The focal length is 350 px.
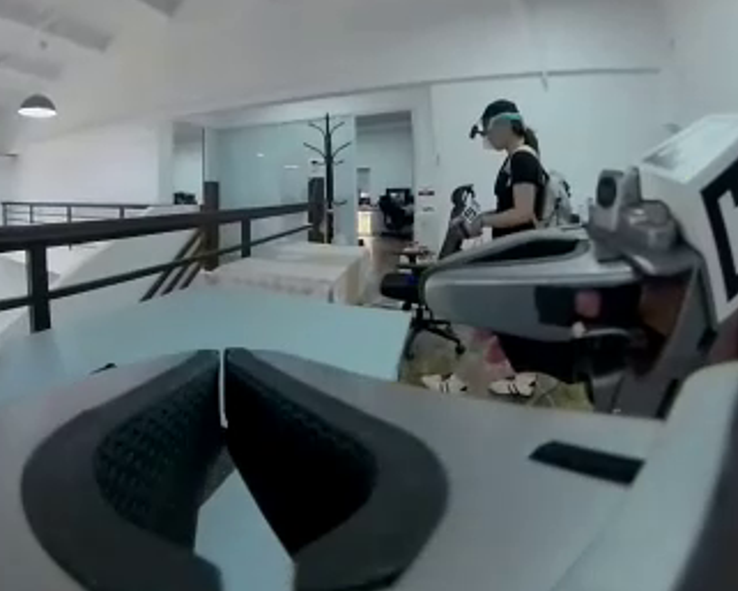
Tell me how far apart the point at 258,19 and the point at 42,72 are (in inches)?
162.92

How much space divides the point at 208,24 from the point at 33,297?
15.112 ft

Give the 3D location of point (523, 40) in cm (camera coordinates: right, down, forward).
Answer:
(185.3, -245.9, 319.0)

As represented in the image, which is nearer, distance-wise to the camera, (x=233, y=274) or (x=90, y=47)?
(x=233, y=274)

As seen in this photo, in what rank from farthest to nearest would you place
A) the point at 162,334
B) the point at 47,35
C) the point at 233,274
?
the point at 47,35
the point at 233,274
the point at 162,334

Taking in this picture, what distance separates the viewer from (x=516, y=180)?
92.19 inches

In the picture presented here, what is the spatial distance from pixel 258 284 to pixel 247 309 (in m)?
0.57

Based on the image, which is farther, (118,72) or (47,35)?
(118,72)

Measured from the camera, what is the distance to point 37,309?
811mm

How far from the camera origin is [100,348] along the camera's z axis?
71.4cm

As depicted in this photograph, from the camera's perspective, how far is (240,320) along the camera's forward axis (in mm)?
1077

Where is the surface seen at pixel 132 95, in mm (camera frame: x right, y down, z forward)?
(-3431, -2959, 3774)

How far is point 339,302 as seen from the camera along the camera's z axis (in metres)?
1.87

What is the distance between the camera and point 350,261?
216.9 cm

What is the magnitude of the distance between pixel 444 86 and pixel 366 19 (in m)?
1.19

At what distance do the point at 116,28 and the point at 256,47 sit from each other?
248.7 cm

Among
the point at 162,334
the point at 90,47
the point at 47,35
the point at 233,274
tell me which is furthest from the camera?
the point at 90,47

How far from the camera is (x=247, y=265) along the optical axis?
1.91 meters

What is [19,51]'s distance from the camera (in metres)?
2.56

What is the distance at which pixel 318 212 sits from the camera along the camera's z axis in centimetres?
364.4

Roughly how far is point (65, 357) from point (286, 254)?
1.77m

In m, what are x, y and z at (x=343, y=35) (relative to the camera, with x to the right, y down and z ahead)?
(-0.073, -2.941, 3.381)

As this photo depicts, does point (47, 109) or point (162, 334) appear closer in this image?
point (162, 334)
